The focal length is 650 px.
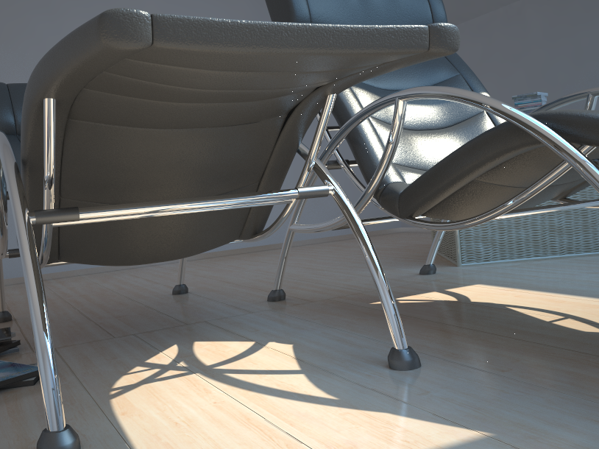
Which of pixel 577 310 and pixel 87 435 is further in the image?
pixel 577 310

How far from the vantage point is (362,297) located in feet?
8.20

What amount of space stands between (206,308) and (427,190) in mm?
1160

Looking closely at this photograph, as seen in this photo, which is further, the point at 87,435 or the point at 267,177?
the point at 267,177

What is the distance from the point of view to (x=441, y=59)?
2.53 m

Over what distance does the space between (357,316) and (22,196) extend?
3.75 ft

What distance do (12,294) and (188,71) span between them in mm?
2989

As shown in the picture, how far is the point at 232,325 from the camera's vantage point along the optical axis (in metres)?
2.17

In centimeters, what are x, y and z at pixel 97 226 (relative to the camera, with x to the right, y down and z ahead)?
(-53, 0, 171)

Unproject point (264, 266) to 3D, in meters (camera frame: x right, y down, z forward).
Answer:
(-0.21, 0.25, 3.84)

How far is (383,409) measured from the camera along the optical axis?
1.24 m

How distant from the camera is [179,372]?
64.2 inches

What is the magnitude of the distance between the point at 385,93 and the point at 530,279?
37.0 inches

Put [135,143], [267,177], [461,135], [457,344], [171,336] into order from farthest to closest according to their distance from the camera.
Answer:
1. [461,135]
2. [171,336]
3. [267,177]
4. [457,344]
5. [135,143]

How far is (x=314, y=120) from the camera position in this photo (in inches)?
202

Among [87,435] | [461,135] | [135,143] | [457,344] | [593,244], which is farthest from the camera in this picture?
[593,244]

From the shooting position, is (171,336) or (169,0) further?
(169,0)

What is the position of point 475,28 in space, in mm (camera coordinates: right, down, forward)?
(1215, -1358, 4522)

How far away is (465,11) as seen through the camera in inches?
176

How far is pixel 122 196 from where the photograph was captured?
1.65 meters

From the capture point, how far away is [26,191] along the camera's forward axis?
5.09ft

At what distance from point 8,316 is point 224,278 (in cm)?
112

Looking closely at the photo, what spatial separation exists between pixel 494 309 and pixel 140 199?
113cm
